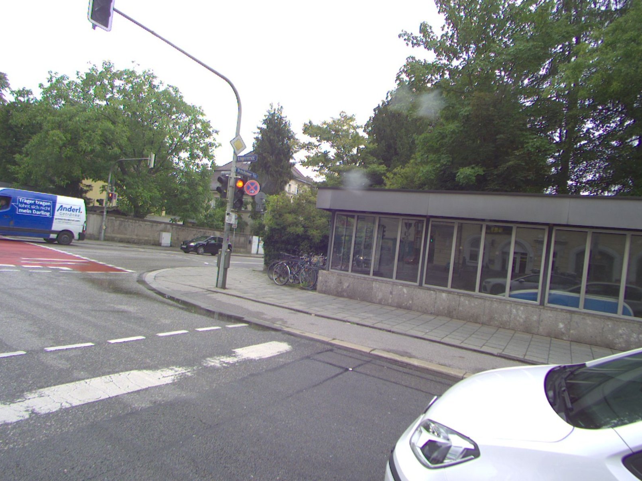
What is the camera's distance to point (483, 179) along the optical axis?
13.9 m

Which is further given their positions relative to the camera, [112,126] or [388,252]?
[112,126]

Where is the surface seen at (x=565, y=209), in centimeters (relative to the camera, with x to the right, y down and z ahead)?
(514, -62, 825)

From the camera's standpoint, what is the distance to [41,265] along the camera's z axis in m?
11.5

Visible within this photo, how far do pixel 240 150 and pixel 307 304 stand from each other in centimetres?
461

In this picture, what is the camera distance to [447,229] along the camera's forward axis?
13988mm

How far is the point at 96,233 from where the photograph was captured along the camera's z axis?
27.6 metres

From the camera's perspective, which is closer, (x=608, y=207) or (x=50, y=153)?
(x=608, y=207)

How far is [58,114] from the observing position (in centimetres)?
2534

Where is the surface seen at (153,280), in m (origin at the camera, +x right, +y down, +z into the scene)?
(-4.86, 1.13, 11.51)

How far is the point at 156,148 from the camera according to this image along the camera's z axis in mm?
30167

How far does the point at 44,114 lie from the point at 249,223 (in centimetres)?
2758

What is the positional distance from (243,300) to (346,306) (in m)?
2.59

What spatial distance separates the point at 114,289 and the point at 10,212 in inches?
536

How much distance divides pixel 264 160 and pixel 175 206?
16.9m

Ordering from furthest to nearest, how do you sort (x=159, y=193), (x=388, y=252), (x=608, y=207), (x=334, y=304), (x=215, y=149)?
1. (x=215, y=149)
2. (x=159, y=193)
3. (x=388, y=252)
4. (x=334, y=304)
5. (x=608, y=207)

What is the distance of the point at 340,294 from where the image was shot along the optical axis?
11.6m

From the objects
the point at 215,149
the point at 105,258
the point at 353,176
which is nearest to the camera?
the point at 105,258

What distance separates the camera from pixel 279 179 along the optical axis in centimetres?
4596

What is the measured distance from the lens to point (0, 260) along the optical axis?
11535mm

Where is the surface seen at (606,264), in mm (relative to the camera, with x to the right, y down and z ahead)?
(8376, 677, 11463)

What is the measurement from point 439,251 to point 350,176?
9.43 meters

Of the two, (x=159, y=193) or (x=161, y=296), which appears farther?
(x=159, y=193)
